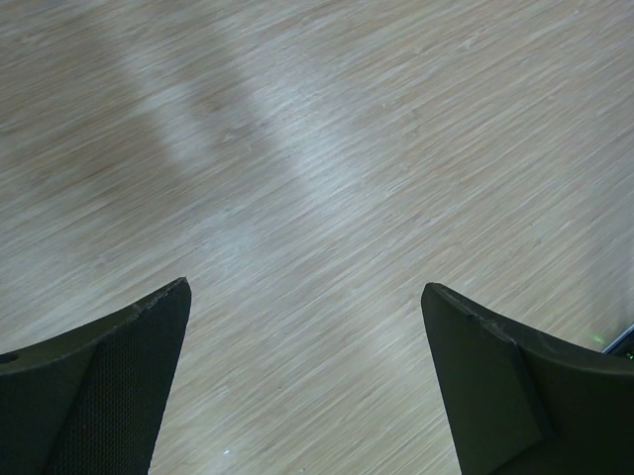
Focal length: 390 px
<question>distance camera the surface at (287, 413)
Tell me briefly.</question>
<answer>That's 28.3 cm.</answer>
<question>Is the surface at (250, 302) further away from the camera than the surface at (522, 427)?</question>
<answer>Yes.</answer>
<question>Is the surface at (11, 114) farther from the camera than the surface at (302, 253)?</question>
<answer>No.</answer>
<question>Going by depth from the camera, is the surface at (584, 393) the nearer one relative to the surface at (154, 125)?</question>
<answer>Yes.</answer>
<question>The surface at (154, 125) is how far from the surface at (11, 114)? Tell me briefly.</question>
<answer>Estimated: 5.4 cm.</answer>
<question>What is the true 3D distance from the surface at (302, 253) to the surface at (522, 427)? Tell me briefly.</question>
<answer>Roughly 17.2 cm in a straight line.</answer>
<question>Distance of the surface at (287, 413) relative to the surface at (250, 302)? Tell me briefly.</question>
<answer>It comes to 10.2 cm.</answer>
